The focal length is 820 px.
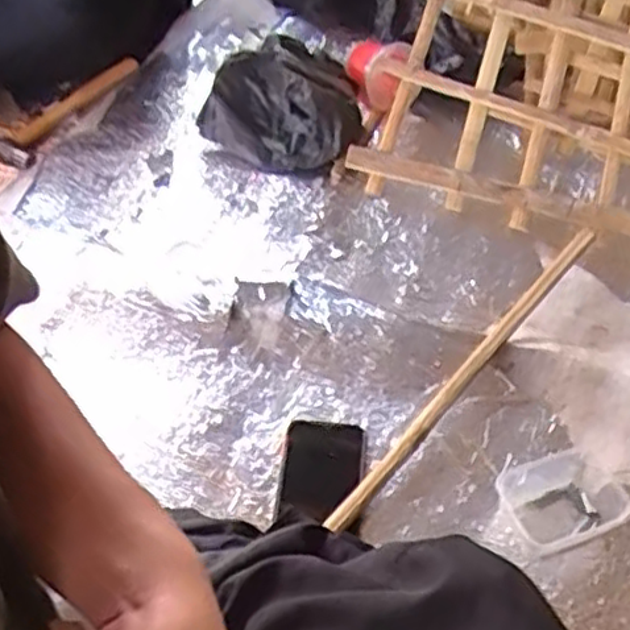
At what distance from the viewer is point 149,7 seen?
4.048 ft

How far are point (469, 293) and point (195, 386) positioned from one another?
33.8 cm

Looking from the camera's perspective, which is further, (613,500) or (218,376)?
(218,376)

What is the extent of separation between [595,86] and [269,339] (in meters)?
0.560

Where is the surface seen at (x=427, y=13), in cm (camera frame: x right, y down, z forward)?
(15.4, -41.1, 112.5)

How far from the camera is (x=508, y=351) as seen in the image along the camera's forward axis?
87.3 cm

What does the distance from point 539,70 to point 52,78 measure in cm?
68.2

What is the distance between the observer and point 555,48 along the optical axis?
42.04 inches

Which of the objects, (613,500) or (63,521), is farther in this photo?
(613,500)

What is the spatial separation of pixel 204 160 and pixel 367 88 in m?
0.259

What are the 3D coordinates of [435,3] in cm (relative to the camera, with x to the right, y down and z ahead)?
(16.3, -42.0, 111.3)

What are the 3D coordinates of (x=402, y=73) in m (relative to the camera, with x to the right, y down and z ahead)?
(0.114, -0.313, 1.067)

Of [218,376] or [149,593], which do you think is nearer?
[149,593]

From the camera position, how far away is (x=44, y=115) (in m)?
1.144

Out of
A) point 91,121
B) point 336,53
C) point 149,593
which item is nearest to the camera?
point 149,593

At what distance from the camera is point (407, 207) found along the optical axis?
3.428 ft

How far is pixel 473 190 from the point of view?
1.025 meters

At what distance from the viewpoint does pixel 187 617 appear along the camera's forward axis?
13.79 inches

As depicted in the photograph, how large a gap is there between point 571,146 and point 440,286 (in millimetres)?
258

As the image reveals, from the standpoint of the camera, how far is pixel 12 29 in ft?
3.710

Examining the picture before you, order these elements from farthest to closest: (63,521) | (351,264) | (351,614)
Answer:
1. (351,264)
2. (351,614)
3. (63,521)

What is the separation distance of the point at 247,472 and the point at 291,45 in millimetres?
628

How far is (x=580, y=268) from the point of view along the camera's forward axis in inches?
38.17
